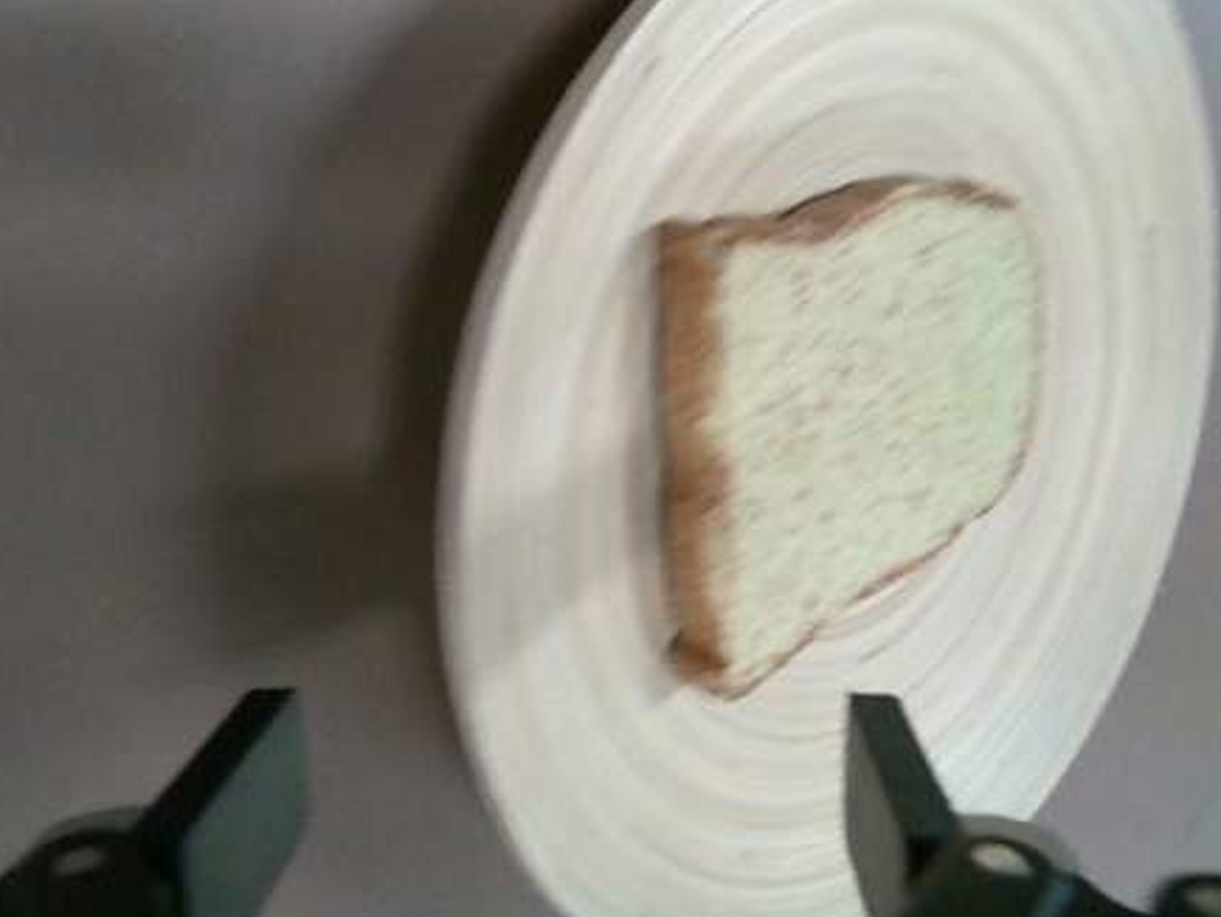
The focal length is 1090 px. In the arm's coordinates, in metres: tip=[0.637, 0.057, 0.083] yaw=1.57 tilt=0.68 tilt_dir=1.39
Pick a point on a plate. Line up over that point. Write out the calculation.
Plate: at (929, 9)
Spot straight below the gripper: (336, 596)
Offset right in the image ≈ 0.160 m
Offset up in the image ≈ 0.125 m
Image right, in the arm's axes = (cos(yaw), sin(yaw)) = (cos(1.57), sin(1.57)) = (0.001, 1.000)
Image up, in the arm's axes = (-sin(yaw), cos(yaw)) = (-1.000, 0.001)
Move = offset right * image right + offset up * image up = 0.160 * (0.001, 1.000) + 0.125 * (-1.000, 0.001) = (-0.125, 0.160) m
Goal = tip + move = (0.637, 0.057) + (-0.125, 0.160) = (0.512, 0.217) m
Length of the move = sqrt((-0.125)^2 + 0.160^2) = 0.203 m
Lined up before the move (within 0.02 m)? 0.203 >= 0.02, so no
